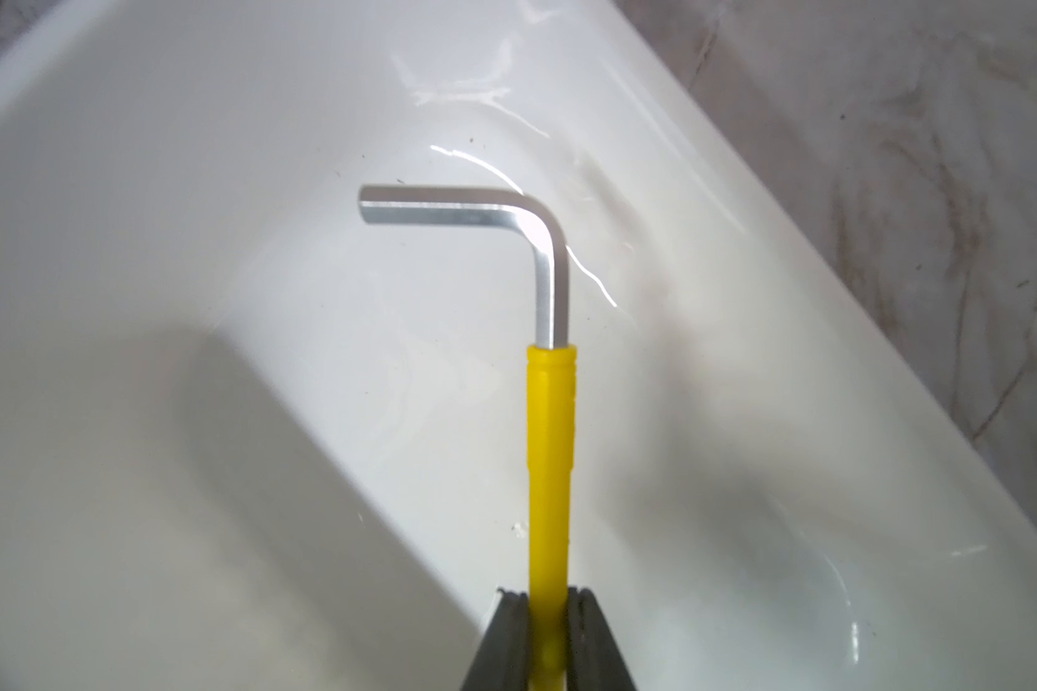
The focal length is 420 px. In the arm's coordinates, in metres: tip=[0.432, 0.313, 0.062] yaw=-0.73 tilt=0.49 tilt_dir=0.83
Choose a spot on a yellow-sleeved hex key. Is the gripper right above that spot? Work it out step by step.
Yellow-sleeved hex key: at (550, 453)
Going straight down, the gripper lands at: (552, 612)
Error right in the picture ≈ -0.001 m
Error up in the picture ≈ 0.035 m
Picture right, in the arm's axes = (cos(yaw), sin(yaw)) = (cos(-0.73), sin(-0.73)) = (0.745, -0.667)
Picture up, in the arm's axes = (-sin(yaw), cos(yaw)) = (0.667, 0.745)
Move = error right × picture right + error up × picture up = -0.001 × (0.745, -0.667) + 0.035 × (0.667, 0.745) = (0.023, 0.027) m
Goal = tip + move = (0.432, 0.313) + (0.023, 0.027) = (0.455, 0.340) m
Length of the move = √(0.023² + 0.027²) = 0.035 m
Lined up (within 0.02 m)? 0.035 ≥ 0.02, so no
